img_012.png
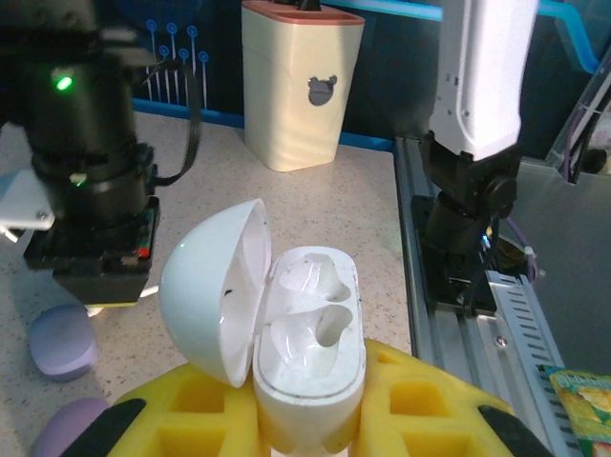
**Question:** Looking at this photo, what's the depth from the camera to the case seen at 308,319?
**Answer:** ~70 mm

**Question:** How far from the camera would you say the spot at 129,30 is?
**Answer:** ~184 mm

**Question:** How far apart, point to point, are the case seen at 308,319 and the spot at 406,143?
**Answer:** ~647 mm

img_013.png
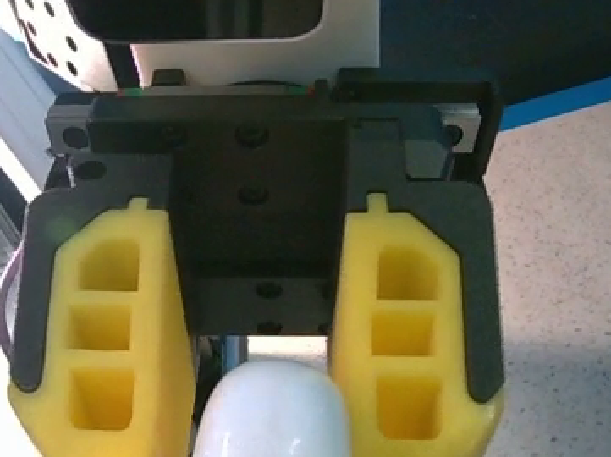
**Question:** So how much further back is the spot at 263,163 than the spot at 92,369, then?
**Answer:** ~31 mm

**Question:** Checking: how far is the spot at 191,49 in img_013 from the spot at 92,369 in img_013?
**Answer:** ~73 mm

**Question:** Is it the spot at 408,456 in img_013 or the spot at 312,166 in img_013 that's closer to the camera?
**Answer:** The spot at 408,456 in img_013

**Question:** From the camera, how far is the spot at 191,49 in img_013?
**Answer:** ~143 mm

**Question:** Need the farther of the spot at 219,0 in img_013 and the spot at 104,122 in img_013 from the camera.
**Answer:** The spot at 104,122 in img_013

